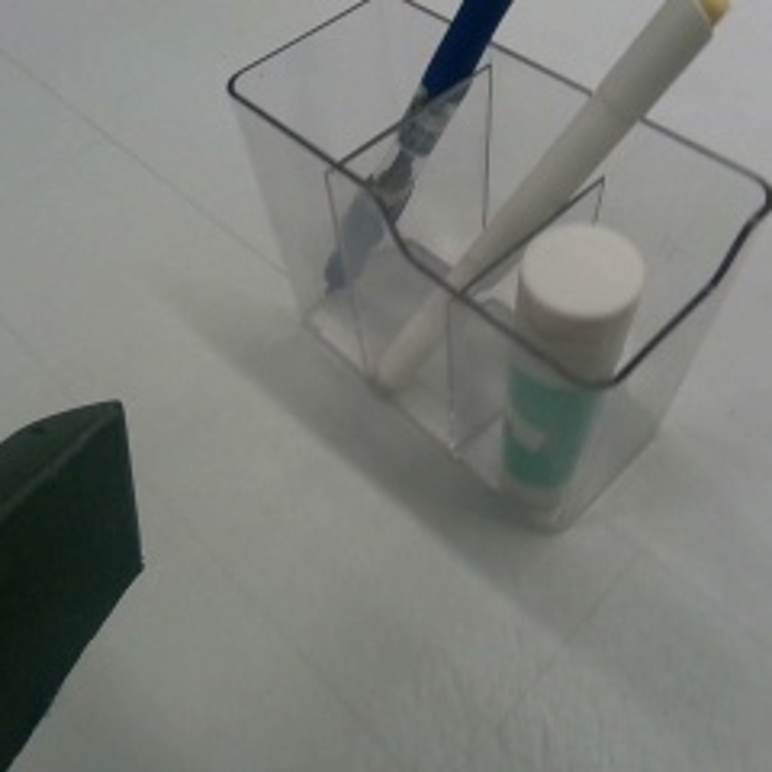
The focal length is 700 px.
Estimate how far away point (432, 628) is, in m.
0.205
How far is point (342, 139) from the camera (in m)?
0.223
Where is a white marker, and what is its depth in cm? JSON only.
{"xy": [677, 33], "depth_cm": 14.4}
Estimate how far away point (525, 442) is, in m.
0.186
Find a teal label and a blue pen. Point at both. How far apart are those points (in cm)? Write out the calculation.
Teal label: at (551, 410), depth ≈ 16.3 cm
Blue pen: at (358, 242), depth ≈ 18.1 cm
Offset in the image plane ≈ 6.3 cm
Depth offset = 18.1 - 16.3 = 1.8 cm
Straight-line distance = √(offset in the image plane² + depth offset²) = √(6.3² + 1.8²) = 6.6 cm
